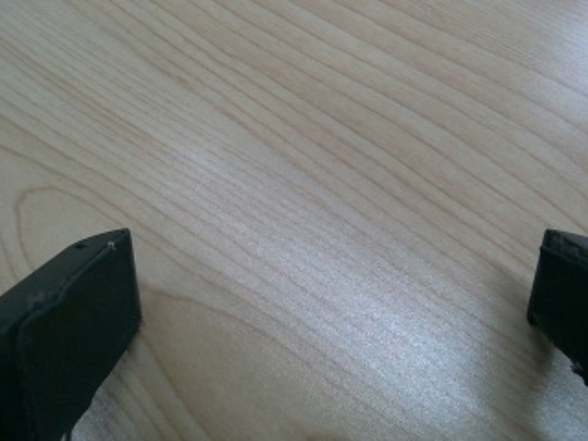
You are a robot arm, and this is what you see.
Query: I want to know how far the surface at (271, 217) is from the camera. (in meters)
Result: Looking through the camera, the surface at (271, 217) is about 0.107 meters away.
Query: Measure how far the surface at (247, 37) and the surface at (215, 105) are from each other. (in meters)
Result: A straight line from the surface at (247, 37) to the surface at (215, 105) would be 0.032 meters long.
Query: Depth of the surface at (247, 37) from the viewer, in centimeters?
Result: Seen from the camera, the surface at (247, 37) lies at a depth of 13.9 centimeters.
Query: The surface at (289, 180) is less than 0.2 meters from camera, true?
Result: yes
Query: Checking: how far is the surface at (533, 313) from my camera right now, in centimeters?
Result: Measured from the camera, the surface at (533, 313) is 9.1 centimeters away.
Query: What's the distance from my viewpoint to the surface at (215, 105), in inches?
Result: Along the camera's viewing axis, the surface at (215, 105) is 4.9 inches out.
